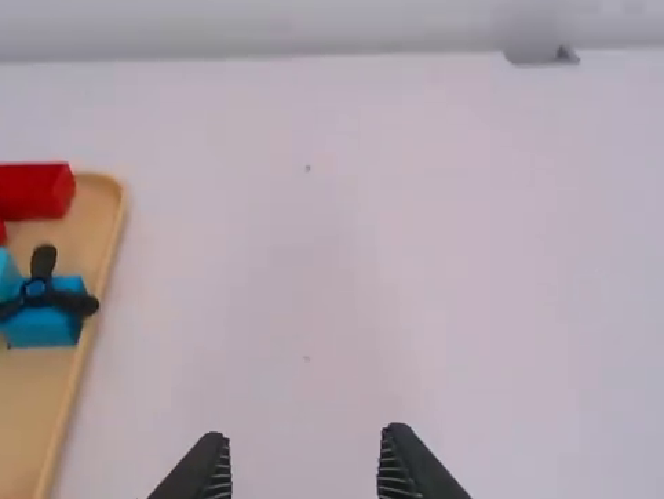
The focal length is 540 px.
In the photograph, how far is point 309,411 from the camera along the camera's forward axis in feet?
0.812

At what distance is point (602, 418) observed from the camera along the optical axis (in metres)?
0.252

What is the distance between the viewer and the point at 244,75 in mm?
477

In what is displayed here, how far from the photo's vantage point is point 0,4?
1.531 ft

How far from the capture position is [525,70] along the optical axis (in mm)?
496

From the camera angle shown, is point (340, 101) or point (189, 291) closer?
point (189, 291)

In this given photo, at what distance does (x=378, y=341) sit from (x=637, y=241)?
0.597 feet

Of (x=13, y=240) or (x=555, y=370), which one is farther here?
(x=13, y=240)

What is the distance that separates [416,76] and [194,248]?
10.73 inches

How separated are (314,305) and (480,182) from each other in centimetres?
15.8

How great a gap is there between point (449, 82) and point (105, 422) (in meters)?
0.388

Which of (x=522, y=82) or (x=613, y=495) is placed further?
(x=522, y=82)

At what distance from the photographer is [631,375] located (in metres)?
0.269

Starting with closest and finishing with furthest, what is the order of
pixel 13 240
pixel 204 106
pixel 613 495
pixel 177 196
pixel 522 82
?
pixel 613 495 < pixel 13 240 < pixel 177 196 < pixel 204 106 < pixel 522 82

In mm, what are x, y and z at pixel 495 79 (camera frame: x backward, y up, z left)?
(-483, 150, -143)

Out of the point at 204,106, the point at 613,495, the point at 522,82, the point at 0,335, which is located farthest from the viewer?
the point at 522,82

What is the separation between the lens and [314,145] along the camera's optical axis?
0.401 meters

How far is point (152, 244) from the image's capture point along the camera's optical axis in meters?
0.320

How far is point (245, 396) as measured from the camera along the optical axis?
0.824 ft

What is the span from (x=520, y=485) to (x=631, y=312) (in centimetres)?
12.7

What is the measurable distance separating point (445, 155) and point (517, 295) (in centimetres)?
13.4

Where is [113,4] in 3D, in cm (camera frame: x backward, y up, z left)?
(-47.8, 22.1, 19.8)

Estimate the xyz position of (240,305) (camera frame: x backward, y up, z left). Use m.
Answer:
(-0.290, -0.030, 0.050)
